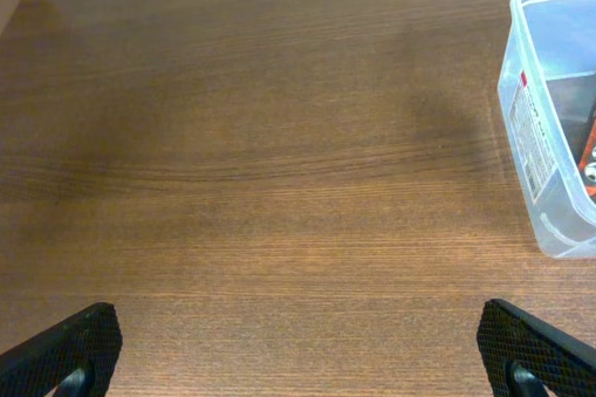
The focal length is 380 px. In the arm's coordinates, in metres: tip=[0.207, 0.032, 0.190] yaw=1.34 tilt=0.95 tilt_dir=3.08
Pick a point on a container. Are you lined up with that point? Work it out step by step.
Container: pixel (590, 21)
Where the gripper would land if lowered vertically: (363, 361)
Gap right in the picture ≈ 0.188 m
Gap up in the picture ≈ 0.227 m
Picture right, in the arm's axes = (cos(yaw), sin(yaw)) = (cos(1.34), sin(1.34)) = (0.229, 0.973)
Picture up, in the arm's axes = (-sin(yaw), cos(yaw)) = (-0.973, 0.229)
Move = gap right * picture right + gap up * picture up = 0.188 * (0.229, 0.973) + 0.227 * (-0.973, 0.229) = (-0.178, 0.235) m
Goal = tip + move = (0.207, 0.032) + (-0.178, 0.235) = (0.029, 0.267) m
Distance to move = sqrt((-0.178)^2 + 0.235^2) = 0.295 m
Lined up (within 0.02 m)? 0.295 >= 0.02, so no
